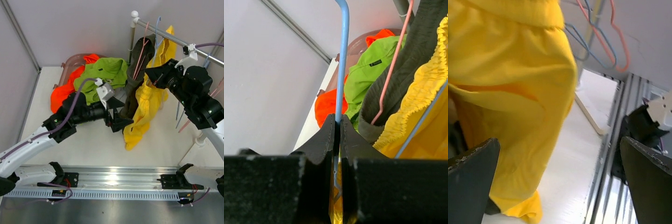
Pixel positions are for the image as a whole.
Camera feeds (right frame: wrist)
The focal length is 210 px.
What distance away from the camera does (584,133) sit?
23.08 inches

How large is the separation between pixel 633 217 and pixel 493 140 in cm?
45.4

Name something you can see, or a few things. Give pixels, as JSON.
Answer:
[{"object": "yellow shorts", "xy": [511, 84]}]

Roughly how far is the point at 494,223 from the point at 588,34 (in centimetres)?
46.6

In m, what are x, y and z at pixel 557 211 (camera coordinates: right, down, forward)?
(-0.006, 0.215, 0.451)

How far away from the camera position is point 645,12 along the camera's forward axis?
2.017ft

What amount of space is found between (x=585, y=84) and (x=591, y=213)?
39.8 centimetres

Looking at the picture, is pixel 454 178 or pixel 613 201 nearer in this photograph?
pixel 454 178

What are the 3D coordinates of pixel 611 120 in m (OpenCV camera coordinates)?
(0.155, 0.025, 0.636)

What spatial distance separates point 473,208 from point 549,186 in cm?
39.2

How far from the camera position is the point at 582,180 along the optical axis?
50.5cm

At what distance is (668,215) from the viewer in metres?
0.084

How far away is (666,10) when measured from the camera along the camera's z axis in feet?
1.943

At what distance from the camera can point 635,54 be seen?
717 millimetres

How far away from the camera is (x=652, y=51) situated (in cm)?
69.0

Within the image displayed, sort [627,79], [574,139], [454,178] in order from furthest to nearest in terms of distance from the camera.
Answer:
[627,79] → [574,139] → [454,178]

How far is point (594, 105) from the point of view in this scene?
65.1cm

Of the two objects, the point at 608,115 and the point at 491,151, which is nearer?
the point at 491,151
